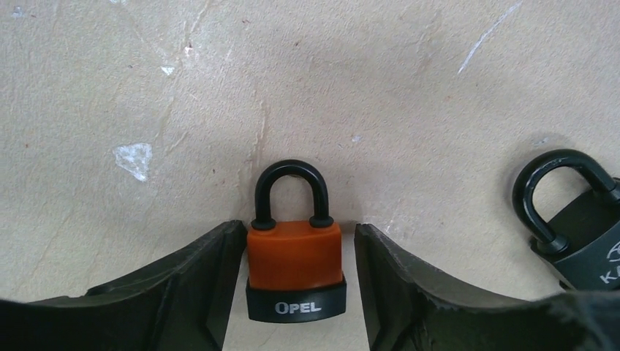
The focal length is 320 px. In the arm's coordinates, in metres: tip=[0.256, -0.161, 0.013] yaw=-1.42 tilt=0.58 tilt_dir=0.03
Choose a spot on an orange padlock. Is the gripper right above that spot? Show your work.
Orange padlock: at (294, 256)
Where the gripper would land: (298, 229)
Error right in the picture ≈ -0.002 m
Error up in the picture ≈ -0.005 m
Picture right, in the arm's axes = (cos(yaw), sin(yaw)) = (cos(-1.42), sin(-1.42)) = (0.150, -0.989)
Picture up, in the arm's axes = (-sin(yaw), cos(yaw)) = (0.989, 0.150)
Move = error right × picture right + error up × picture up = -0.002 × (0.150, -0.989) + (-0.005) × (0.989, 0.150) = (-0.005, 0.001) m
Goal = tip + move = (0.256, -0.161) + (-0.005, 0.001) = (0.251, -0.160) m
Distance to move = √((-0.005)² + 0.001²) = 0.005 m
Lined up (within 0.02 m)? 0.005 < 0.02, so yes
